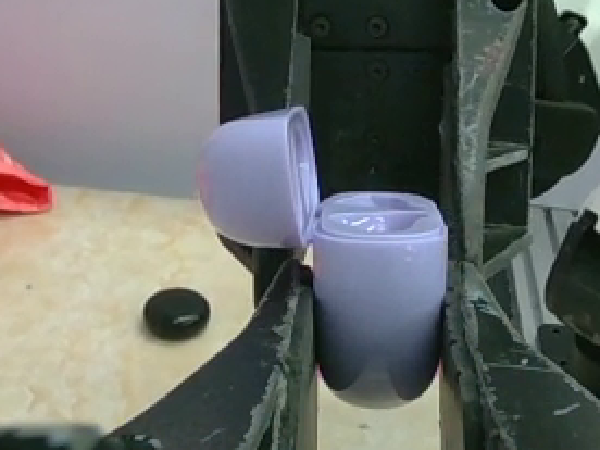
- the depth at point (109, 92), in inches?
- Approximately 33.2 inches
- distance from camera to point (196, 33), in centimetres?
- Approximately 80.0 centimetres
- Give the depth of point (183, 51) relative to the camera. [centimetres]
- Approximately 81.1 centimetres
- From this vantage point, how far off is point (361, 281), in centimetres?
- Approximately 11.8 centimetres
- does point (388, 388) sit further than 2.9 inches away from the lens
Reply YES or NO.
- YES
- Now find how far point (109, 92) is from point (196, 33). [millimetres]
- Approximately 110 millimetres
